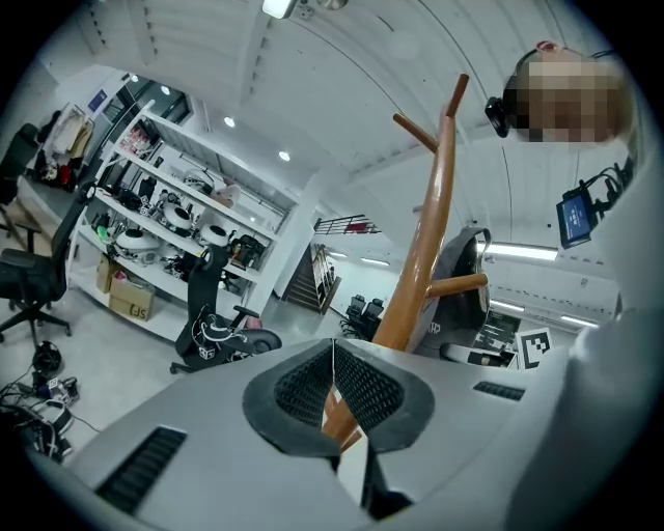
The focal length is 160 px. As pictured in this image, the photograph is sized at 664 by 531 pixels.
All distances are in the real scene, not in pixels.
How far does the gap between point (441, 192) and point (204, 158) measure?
2.13 metres

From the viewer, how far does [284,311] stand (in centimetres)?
372.5

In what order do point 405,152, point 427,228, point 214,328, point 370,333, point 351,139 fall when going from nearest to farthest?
point 427,228, point 214,328, point 405,152, point 351,139, point 370,333

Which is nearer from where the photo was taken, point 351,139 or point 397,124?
point 397,124

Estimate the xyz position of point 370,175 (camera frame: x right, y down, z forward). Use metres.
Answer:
(0.522, -1.144, 1.842)

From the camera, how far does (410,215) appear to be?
2.50 meters

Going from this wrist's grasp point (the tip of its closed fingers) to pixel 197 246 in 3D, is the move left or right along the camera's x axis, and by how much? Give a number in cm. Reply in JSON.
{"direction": "left", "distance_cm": 126.3}

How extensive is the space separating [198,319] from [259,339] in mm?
670

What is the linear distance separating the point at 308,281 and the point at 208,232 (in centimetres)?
373.6

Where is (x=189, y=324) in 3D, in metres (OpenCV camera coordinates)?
(-0.898, 0.384, 0.764)

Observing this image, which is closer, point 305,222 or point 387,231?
point 305,222

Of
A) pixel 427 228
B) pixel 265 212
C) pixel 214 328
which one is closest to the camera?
pixel 427 228

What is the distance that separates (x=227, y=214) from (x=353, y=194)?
1894 millimetres

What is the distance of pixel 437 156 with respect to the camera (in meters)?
0.17

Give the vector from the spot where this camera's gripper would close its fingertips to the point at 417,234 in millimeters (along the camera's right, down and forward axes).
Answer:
(84, -84, 41)

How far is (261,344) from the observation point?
4.413 feet

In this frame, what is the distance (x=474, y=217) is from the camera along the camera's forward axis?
5.493 feet

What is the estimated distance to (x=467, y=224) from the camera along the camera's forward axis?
1.88 meters

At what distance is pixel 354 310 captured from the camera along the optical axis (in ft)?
14.79

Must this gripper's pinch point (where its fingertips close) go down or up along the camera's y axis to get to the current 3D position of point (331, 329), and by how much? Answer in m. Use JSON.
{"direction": "down", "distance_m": 1.706}

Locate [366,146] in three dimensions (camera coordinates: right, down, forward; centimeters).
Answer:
(44.3, -143.5, 163.1)

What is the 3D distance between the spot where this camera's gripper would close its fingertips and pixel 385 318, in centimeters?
5.4

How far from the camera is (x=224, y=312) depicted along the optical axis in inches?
53.04

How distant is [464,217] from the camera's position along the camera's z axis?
180.7 cm

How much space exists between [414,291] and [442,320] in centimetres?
22.1

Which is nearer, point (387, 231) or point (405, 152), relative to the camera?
point (405, 152)

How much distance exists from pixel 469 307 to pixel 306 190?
6.835 ft
